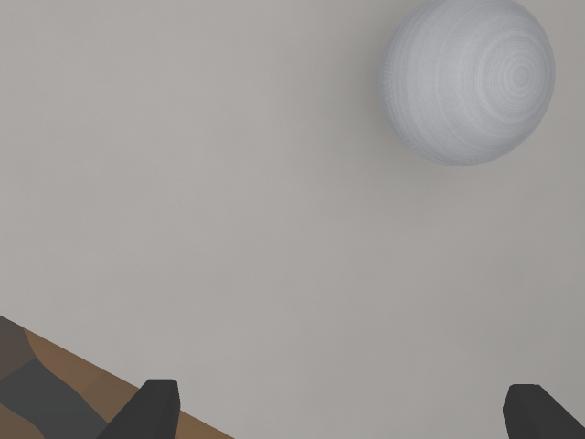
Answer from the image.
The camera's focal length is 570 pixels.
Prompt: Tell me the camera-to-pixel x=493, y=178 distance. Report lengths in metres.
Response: 0.23

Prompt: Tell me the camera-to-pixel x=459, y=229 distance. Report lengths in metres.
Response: 0.23

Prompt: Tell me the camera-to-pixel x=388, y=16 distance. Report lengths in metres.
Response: 0.21

